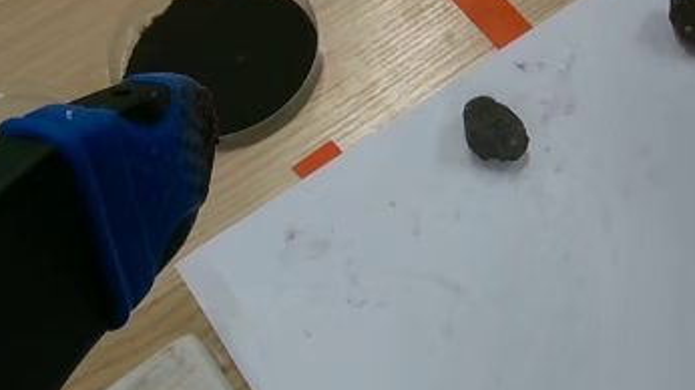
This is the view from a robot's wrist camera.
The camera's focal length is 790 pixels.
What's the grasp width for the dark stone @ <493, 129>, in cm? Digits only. 2.4
